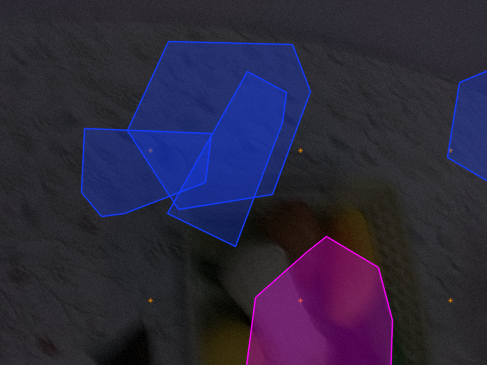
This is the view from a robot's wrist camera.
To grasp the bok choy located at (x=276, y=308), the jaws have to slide right.
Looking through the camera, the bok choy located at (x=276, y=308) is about 9.0 in away.
